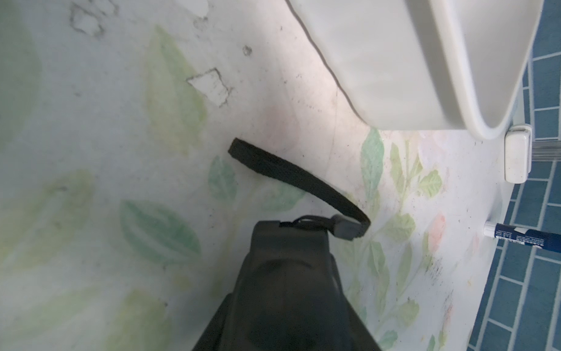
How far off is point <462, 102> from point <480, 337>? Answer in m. Around 0.588 m.
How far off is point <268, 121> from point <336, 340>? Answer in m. Around 0.089 m.
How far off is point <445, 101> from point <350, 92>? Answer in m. Around 0.050 m.
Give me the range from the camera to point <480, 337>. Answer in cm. Around 41.8 cm.
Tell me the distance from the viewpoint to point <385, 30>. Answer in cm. Around 8.4 cm.
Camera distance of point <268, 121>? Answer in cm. Around 10.8 cm.
